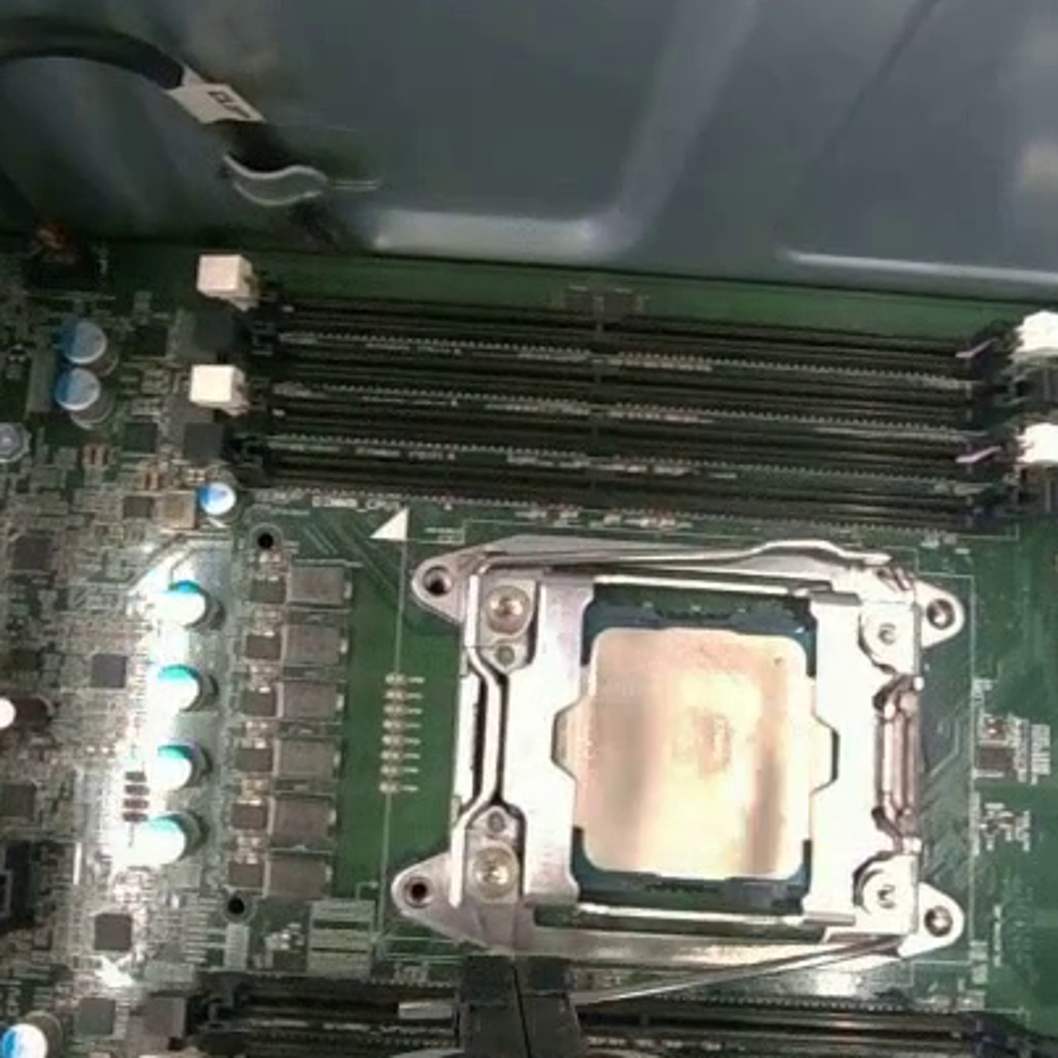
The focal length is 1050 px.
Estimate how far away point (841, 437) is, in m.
0.20
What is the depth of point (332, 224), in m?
0.20
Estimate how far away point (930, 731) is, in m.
0.19
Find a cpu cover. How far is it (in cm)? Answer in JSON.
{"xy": [510, 725], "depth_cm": 18.4}
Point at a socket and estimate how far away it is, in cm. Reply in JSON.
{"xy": [662, 544], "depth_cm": 19.4}
